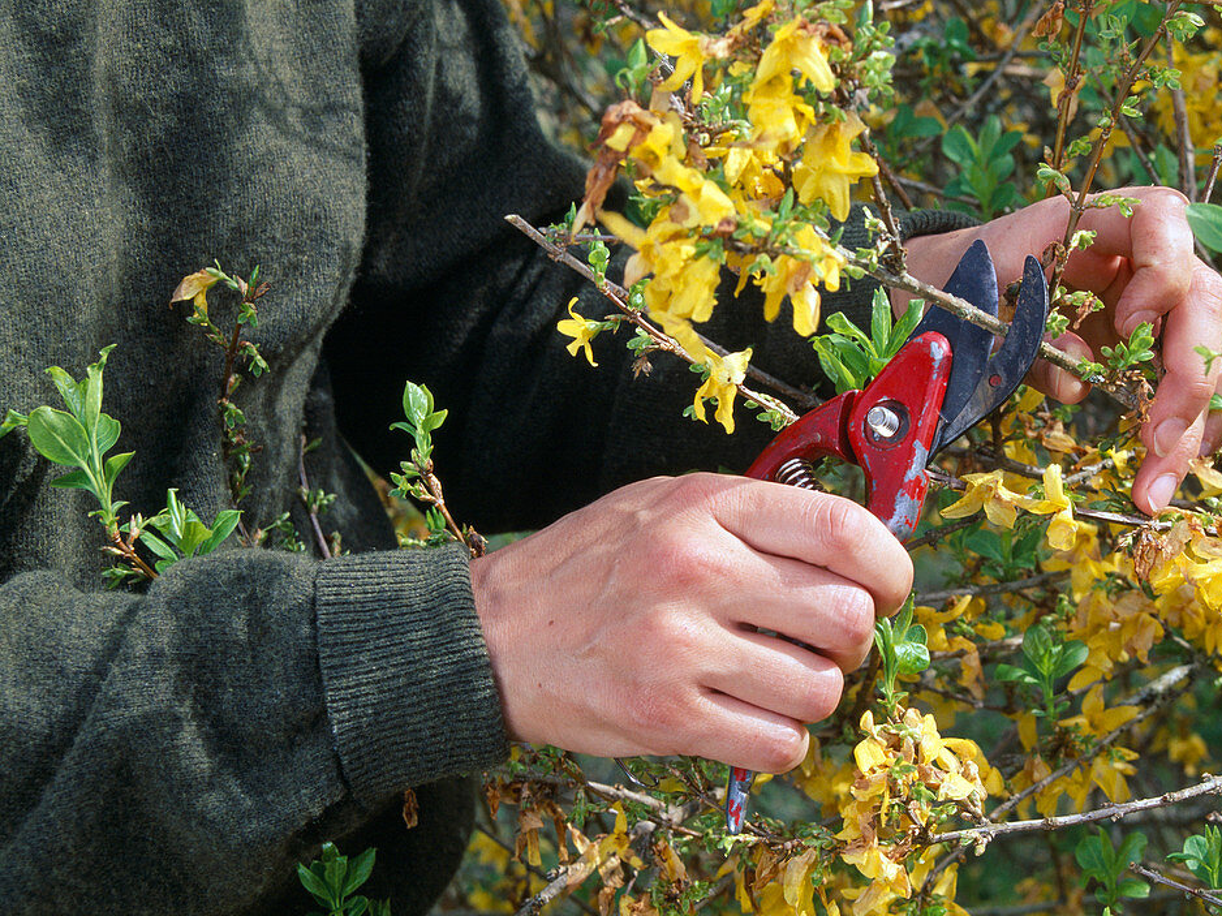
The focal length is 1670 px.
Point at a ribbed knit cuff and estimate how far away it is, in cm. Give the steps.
Position in the image: (405, 670)
Edge pixels: (386, 553), (424, 782)
Span in pixels = √((424 - 386)² + (782 - 553)²) = 232 px
Actual span ≈ 7.6 cm
Depth = focal length · actual span / span in pixels = 1670 · 7.6 / 232 = 54.7 cm
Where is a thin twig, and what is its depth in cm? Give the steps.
Position in the image: (658, 332)
Edge pixels: (506, 218), (807, 408)
Span in pixels = √((807 - 506)² + (408 - 218)²) = 356 px
Actual span ≈ 11.7 cm
Depth = focal length · actual span / span in pixels = 1670 · 11.7 / 356 = 54.9 cm
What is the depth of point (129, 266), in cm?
65.8
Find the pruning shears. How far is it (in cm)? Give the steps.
Position in the image: (912, 413)
Edge pixels: (727, 826), (1028, 258)
Span in pixels = √((1028 - 727)² + (826 - 258)²) = 643 px
Actual span ≈ 21.6 cm
Depth = focal length · actual span / span in pixels = 1670 · 21.6 / 643 = 56.1 cm
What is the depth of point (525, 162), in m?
0.794
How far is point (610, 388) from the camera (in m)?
0.795
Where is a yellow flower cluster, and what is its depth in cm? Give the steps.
Position in the image: (734, 183)
Edge pixels: (696, 411), (773, 1)
Span in pixels = √((773 - 696)² + (411 - 1)²) = 417 px
Actual span ≈ 11.6 cm
Depth = focal length · actual span / span in pixels = 1670 · 11.6 / 417 = 46.5 cm
